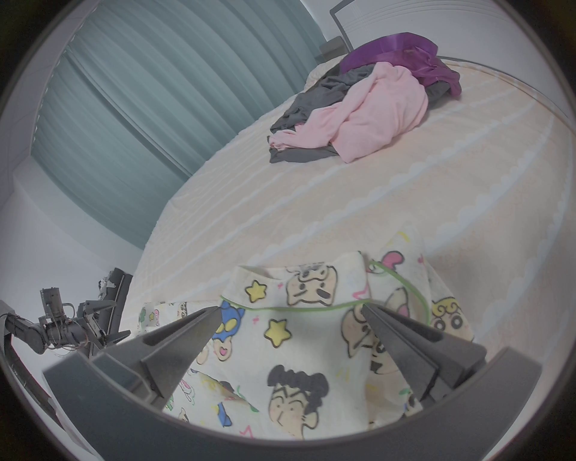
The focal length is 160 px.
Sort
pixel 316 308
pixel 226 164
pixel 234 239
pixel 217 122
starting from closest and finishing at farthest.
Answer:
pixel 316 308 → pixel 234 239 → pixel 226 164 → pixel 217 122

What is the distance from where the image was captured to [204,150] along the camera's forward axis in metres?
1.229

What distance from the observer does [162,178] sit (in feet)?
4.169

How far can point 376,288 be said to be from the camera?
0.082 meters

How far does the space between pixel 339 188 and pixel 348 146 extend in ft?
0.233

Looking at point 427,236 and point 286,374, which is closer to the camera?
point 286,374

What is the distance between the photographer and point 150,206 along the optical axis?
4.682 feet

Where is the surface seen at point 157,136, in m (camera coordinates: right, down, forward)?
(-1.166, -0.852, 0.998)

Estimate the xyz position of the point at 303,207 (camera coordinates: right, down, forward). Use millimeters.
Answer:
(21, -31, 204)

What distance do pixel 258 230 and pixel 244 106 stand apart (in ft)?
4.461

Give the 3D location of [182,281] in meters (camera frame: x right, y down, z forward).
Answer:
(-0.222, 0.107, 0.283)

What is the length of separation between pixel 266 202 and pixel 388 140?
0.207m

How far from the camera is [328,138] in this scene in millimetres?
217

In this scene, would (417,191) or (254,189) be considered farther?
(254,189)

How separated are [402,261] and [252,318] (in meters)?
0.125

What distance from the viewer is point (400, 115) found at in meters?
0.152

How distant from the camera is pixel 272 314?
0.116 m

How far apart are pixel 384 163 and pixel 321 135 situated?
0.367 ft

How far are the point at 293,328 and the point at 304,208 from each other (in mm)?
144

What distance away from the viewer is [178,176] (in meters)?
1.313

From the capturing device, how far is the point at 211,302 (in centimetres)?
19.2

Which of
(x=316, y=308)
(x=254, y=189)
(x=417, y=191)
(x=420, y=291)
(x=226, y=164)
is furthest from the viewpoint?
(x=226, y=164)
